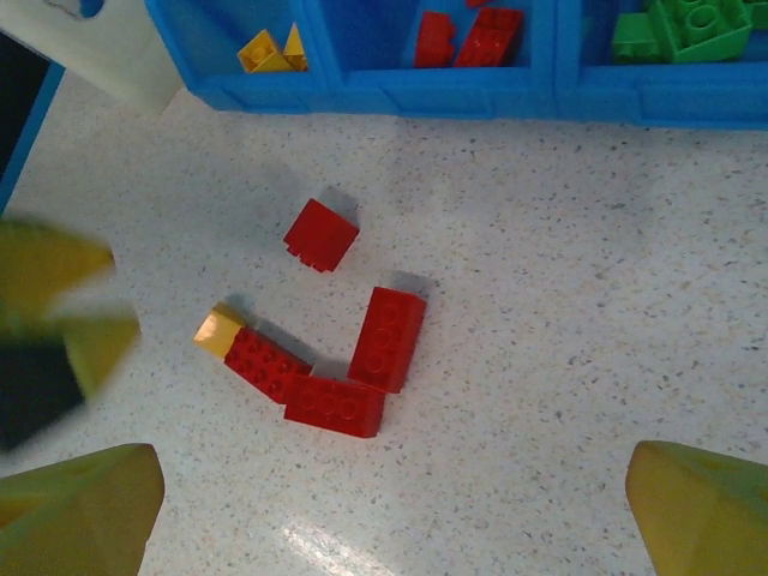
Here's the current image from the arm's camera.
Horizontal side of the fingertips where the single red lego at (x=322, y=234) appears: left
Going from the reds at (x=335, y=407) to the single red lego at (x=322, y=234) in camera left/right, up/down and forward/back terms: 0.012 metres left, 0.116 metres up and 0.024 metres forward.
